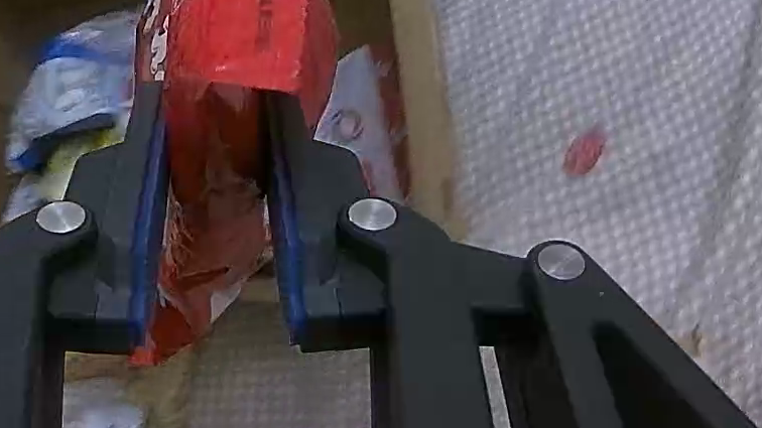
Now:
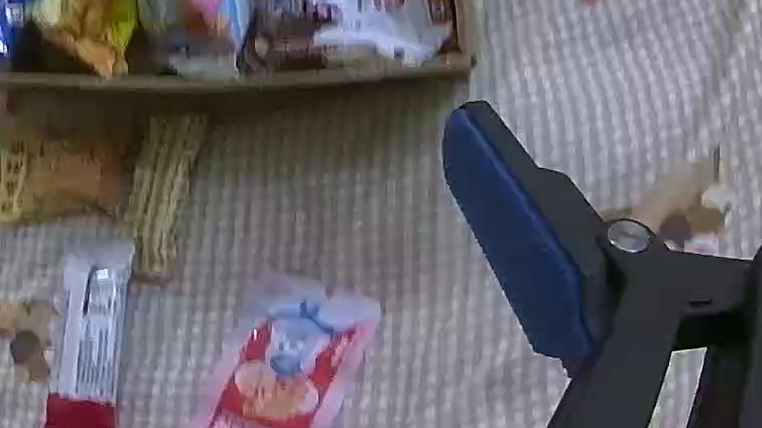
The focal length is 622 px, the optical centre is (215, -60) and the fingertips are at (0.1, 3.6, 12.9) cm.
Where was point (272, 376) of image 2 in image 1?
out of view
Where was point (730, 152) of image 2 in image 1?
[712, 328]
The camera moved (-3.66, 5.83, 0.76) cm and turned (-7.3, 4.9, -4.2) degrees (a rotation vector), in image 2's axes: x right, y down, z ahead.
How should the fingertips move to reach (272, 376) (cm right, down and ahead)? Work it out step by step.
Match in image 1: out of view, so can't triangulate
Estimated depth ≈ 20.9 cm
Right of the camera ≈ 2.4 cm
Down from the camera ≈ 18.0 cm
From the fingertips = (right, down, depth) − fingertips = (2.4, 18.0, 20.9) − (0.1, 3.6, 12.9) = (2.3, 14.4, 8.0) cm
Between the fingers? no
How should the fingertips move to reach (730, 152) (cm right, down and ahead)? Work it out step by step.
Match in image 1: (712, 328)
Lens distortion: noticeable, but triangulation still works here
With the camera's turn undone = (712, 328) rotated by (7.3, -4.9, 4.2) degrees = (579, 236)
Parallax in x = 579 − 730 = -151 px
Pixels from centre = 579 − 215 = 364 px
Depth = (focal length × move right − pixels from centre × move ahead) / parallax = (622 × (-3.66) − 364 × 0.76) / (-151) = (-2276.52 − 276.64) / (-151) = -2553.16 / (-151) = 16.9 cm
Right of the camera ≈ 20.1 cm
Down from the camera ≈ 8.3 cm
From the fingertips = (right, down, depth) − fingertips = (20.1, 8.3, 16.9) − (0.1, 3.6, 12.9) = (20.0, 4.7, 4.0) cm
Between the fingers? no
